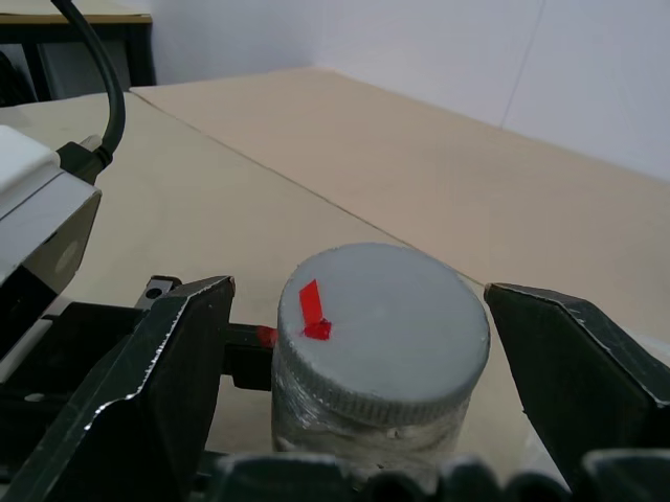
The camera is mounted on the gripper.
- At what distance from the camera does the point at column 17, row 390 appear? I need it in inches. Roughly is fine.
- 4 in
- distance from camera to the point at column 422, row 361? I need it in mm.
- 85 mm
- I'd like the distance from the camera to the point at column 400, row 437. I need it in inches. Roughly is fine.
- 3 in
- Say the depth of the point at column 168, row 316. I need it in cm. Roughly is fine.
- 7 cm
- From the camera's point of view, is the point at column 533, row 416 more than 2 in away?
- yes
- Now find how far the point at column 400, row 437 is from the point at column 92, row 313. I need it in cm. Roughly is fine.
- 10 cm
